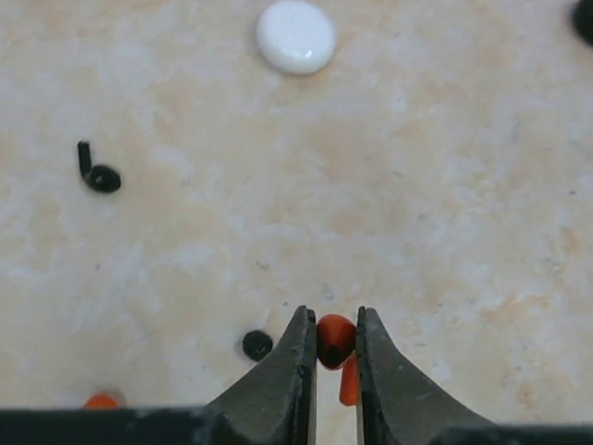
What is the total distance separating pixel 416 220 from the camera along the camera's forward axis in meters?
0.31

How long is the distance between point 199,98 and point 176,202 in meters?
0.07

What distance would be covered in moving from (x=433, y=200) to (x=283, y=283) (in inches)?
4.39

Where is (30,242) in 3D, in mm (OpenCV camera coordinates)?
(-129, 10, 258)

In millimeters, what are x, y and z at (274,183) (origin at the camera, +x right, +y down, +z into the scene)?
(-12, -22, 298)

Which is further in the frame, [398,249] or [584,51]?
[584,51]

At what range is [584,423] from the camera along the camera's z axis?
31mm

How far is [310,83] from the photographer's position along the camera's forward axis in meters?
0.33

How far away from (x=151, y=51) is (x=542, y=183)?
0.872ft

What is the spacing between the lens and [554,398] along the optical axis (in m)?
0.28

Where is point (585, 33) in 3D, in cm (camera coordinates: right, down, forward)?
(23.1, -15.1, 39.9)

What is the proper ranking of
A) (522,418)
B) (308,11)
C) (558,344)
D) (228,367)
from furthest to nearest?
(308,11)
(558,344)
(522,418)
(228,367)

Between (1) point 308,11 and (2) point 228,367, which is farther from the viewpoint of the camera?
(1) point 308,11

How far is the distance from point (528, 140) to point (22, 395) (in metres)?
0.34

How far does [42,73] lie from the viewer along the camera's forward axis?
0.29 m

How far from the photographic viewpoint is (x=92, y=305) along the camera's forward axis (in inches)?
9.96

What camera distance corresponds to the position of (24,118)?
282 mm

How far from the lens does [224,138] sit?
0.30 metres

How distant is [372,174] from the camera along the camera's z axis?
31.4cm

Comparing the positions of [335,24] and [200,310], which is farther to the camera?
[335,24]

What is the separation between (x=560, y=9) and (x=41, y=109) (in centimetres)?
39.1

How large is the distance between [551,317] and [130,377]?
0.25m

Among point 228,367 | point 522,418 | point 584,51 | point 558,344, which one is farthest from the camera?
point 584,51
